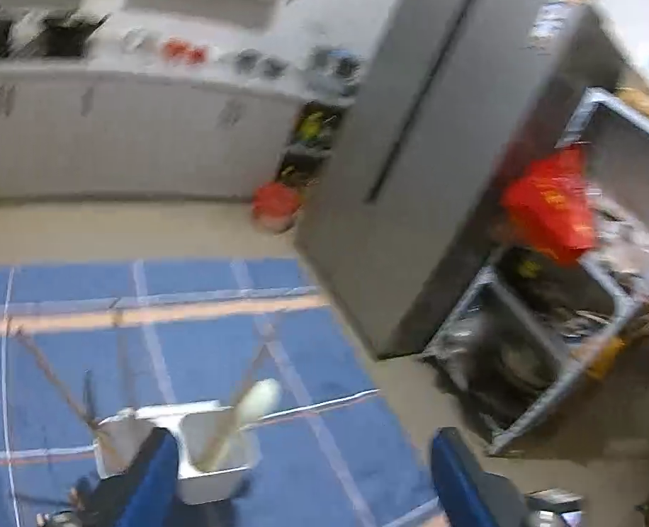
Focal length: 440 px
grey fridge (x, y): (422, 188)
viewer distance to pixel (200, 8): 221 centimeters
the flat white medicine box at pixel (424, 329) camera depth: not in frame
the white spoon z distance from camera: 42 centimeters
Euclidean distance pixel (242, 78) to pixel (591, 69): 174 centimeters
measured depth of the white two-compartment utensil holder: 40 centimeters
